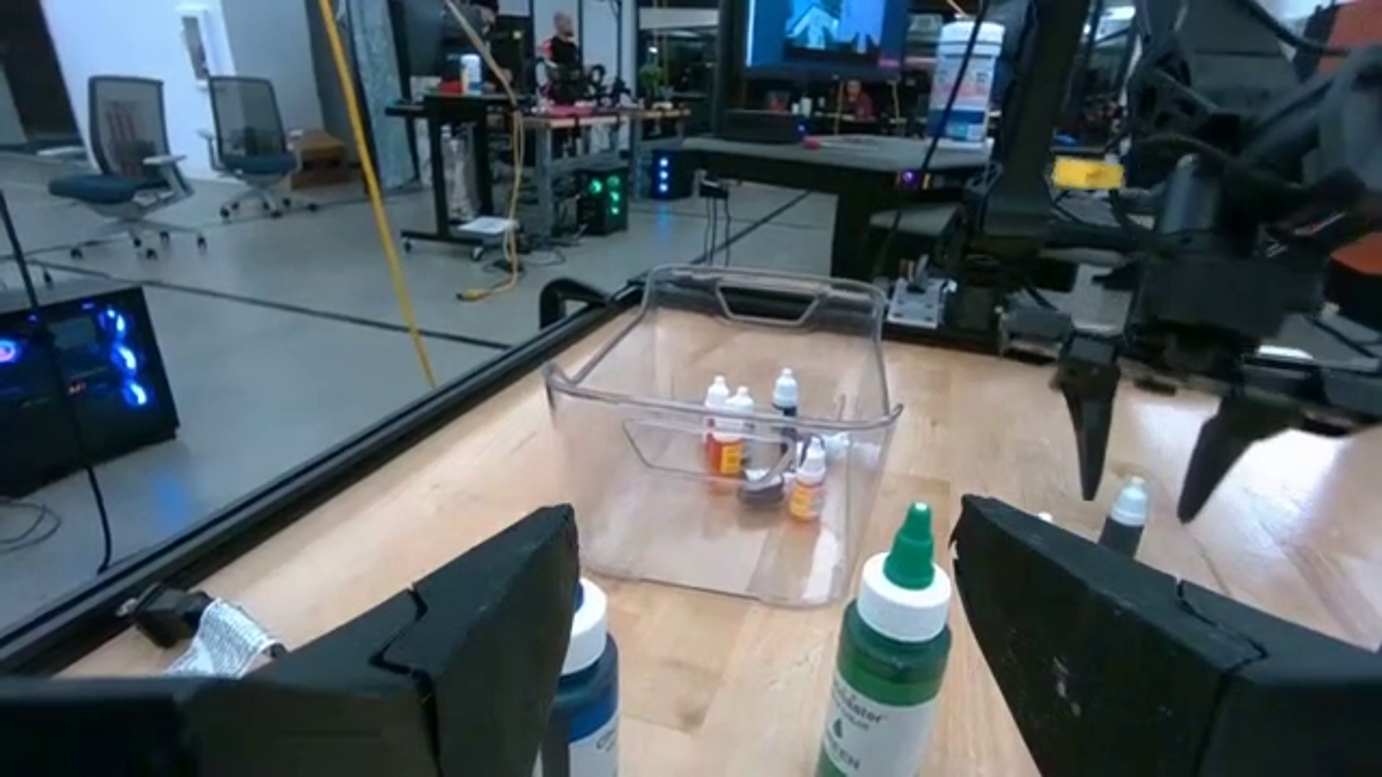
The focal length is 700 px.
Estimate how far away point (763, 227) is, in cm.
390.3
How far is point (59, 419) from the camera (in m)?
1.931
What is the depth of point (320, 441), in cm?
205.3
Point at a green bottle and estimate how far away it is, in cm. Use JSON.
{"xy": [895, 633], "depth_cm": 21.0}
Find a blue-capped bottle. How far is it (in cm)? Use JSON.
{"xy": [588, 709], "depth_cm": 20.7}
